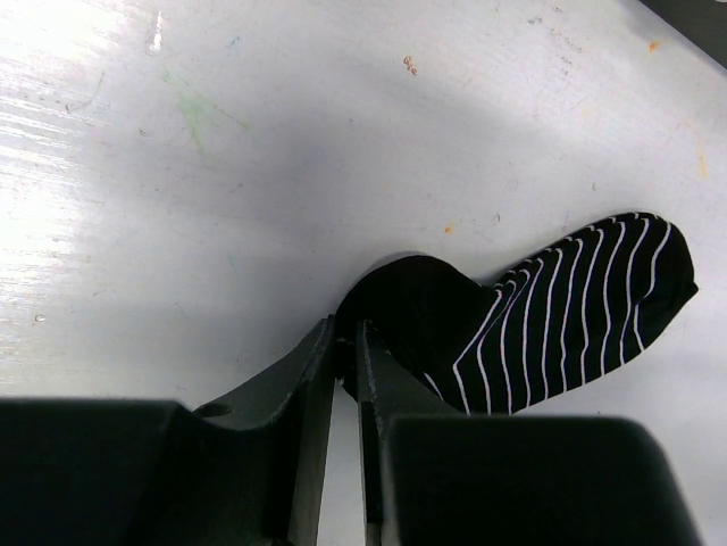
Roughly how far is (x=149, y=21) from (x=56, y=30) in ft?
0.06

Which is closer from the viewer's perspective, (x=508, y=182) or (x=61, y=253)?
(x=61, y=253)

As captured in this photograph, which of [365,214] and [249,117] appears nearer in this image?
[249,117]

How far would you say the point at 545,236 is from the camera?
180 mm

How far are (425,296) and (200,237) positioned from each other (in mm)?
80

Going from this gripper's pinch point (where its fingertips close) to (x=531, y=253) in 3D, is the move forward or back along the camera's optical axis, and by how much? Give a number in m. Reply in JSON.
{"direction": "forward", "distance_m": 0.031}

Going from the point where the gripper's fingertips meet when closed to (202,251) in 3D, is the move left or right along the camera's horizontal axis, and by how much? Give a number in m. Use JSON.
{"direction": "left", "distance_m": 0.040}

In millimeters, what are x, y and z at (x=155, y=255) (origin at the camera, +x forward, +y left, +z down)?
(122, 57, -6)

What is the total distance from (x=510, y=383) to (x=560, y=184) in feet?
0.28

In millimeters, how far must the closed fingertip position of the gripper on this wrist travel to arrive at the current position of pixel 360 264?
22

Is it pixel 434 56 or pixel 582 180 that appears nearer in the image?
pixel 434 56

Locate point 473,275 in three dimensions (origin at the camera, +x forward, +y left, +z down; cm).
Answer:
(17.2, -4.3, 0.0)

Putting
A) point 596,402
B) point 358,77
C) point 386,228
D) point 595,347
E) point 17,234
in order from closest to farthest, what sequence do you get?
point 17,234, point 358,77, point 386,228, point 595,347, point 596,402

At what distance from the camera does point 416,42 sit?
0.430 ft

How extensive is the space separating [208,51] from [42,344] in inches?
3.49

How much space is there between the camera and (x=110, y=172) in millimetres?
111

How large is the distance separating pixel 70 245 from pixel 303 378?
7.2cm

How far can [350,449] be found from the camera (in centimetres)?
17.7

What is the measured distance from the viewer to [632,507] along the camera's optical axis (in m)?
0.03

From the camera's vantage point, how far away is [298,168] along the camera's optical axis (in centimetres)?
13.0

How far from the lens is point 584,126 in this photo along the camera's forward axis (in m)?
0.17

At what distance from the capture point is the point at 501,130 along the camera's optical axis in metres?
0.15

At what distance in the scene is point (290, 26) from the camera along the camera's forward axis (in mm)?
116

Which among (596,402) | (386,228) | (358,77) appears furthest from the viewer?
(596,402)

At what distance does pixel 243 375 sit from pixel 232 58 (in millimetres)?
95

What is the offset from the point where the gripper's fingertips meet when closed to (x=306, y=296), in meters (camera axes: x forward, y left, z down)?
(-0.004, 0.012, -0.011)

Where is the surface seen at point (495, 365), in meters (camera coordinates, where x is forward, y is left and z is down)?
(0.184, -0.056, 0.037)
